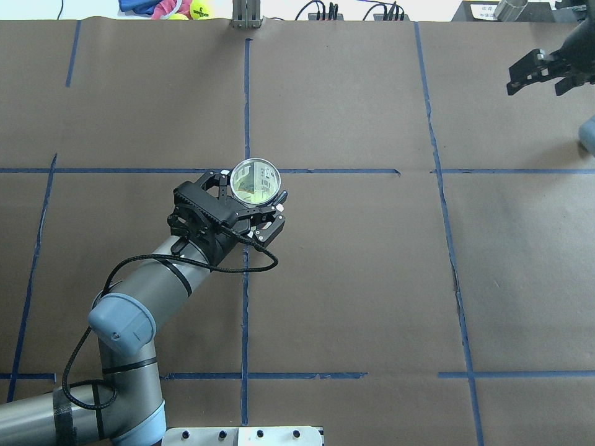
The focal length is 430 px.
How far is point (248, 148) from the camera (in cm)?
92.1
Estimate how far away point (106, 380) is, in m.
0.587
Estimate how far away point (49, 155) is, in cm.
90.1
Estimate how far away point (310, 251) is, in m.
0.837
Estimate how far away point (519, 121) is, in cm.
94.0
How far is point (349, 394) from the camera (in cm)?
74.7
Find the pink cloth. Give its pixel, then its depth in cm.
(165, 7), 116.1 cm
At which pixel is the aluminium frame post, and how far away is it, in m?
(246, 13), 0.992 m
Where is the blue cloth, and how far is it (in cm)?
(144, 8), 117.3 cm
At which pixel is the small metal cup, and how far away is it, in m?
(506, 10), 1.076 m
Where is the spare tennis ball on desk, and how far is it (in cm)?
(198, 9), 112.0 cm
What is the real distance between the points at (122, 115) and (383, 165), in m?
0.568
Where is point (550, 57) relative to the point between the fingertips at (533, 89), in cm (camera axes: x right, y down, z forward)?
-3.9, -1.5, -10.2
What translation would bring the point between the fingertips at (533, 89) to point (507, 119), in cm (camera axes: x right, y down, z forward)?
7.1, 0.5, 19.9
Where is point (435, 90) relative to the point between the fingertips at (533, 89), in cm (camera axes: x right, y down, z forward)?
-7.0, -7.1, 23.6
